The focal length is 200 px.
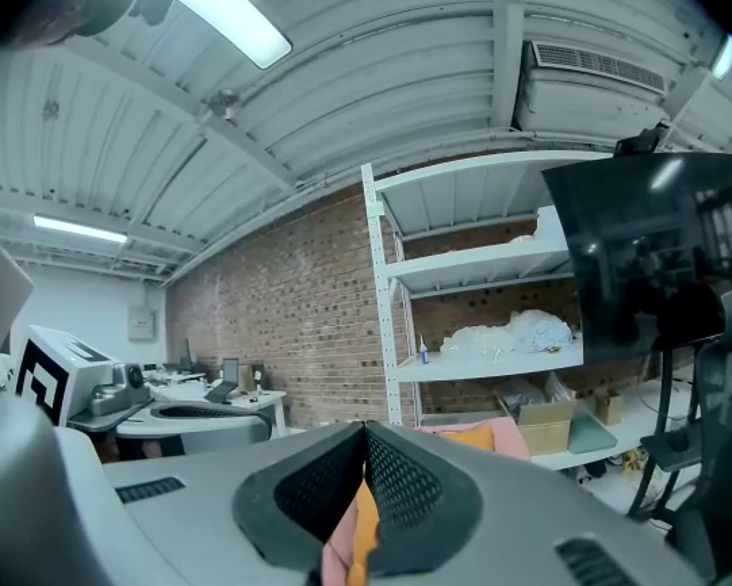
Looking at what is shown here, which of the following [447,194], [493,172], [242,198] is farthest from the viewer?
[242,198]

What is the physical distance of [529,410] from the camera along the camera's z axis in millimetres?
545

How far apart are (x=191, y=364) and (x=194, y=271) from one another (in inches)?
61.41

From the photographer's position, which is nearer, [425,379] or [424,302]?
[425,379]

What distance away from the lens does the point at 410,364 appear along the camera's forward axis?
840mm

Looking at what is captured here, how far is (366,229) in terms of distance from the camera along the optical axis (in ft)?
5.407

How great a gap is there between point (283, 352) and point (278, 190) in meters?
1.690

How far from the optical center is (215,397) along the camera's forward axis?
1.261 m

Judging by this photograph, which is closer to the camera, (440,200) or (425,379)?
(425,379)

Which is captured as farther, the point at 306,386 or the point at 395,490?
the point at 306,386

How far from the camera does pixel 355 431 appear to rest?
91 millimetres

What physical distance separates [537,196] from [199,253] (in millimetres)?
3663

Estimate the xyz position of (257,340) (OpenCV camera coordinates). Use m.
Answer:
(-1.106, 0.462, 1.900)

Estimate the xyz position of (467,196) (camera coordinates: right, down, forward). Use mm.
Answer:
(545, -534, 1018)

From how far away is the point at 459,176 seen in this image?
0.847 meters

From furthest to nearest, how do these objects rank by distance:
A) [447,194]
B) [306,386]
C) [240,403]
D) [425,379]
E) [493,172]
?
1. [306,386]
2. [240,403]
3. [447,194]
4. [493,172]
5. [425,379]

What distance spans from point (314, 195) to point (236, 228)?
1054 mm

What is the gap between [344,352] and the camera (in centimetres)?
154.4

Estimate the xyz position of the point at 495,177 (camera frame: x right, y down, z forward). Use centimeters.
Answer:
(61.7, -57.1, 84.5)

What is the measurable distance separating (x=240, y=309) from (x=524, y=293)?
102.69 inches

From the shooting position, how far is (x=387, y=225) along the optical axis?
1588 mm

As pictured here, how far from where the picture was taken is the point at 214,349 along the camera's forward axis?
86.08 inches

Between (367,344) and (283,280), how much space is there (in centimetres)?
102.2
